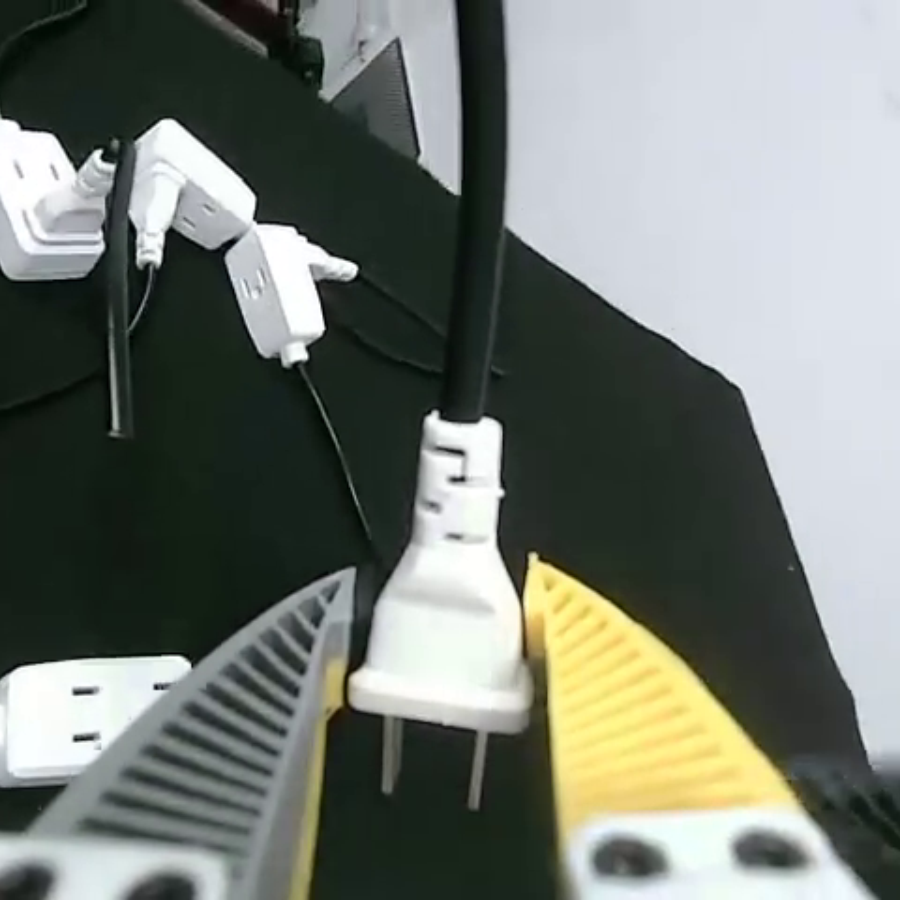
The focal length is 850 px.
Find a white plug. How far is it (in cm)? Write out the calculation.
Pixel: (447, 664)
Endpoints: (434, 722), (488, 419)
Span in pixels = sqrt((488 - 434)^2 + (722 - 419)^2) = 308 px
Actual span: about 4.0 cm
Distance = focal length * actual span / span in pixels = 850 * 4.0 / 308 = 11.0 cm
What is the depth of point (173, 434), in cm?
30.5
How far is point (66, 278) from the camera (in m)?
0.300
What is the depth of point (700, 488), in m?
0.620
